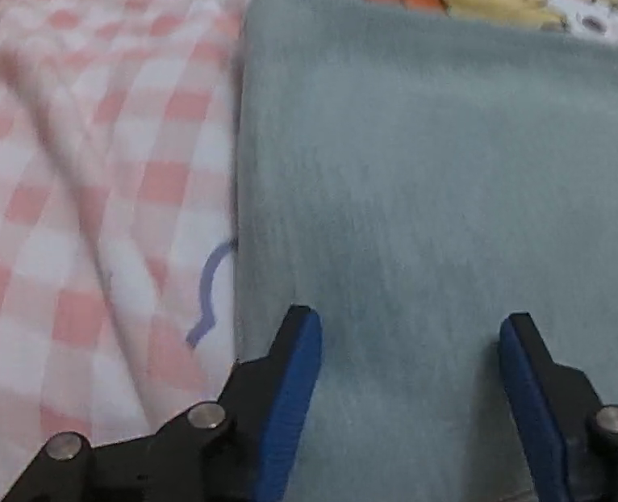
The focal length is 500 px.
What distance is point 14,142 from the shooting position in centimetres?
17.4

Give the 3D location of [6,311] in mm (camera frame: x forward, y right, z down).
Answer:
(133, -95, 21)

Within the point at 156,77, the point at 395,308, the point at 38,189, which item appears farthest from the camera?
the point at 156,77

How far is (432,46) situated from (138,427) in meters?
0.17

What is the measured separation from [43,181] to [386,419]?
0.14 metres

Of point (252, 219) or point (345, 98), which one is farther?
point (345, 98)

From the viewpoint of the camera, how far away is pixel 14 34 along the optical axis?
203 mm

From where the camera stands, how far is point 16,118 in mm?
182

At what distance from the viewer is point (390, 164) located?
0.15 m

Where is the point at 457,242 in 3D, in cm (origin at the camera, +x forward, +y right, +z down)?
(13.9, 4.3, -0.2)

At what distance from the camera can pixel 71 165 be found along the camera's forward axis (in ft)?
0.54

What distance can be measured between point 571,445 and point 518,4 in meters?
0.24

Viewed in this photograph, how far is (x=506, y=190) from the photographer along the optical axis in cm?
14.9

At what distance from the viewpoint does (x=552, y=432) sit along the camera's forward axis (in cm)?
7.4

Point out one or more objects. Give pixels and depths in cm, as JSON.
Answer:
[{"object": "grey pants", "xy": [508, 194], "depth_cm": 14.8}]

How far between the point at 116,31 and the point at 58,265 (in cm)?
15.2

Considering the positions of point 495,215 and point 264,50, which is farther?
point 264,50

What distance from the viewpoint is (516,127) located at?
164mm
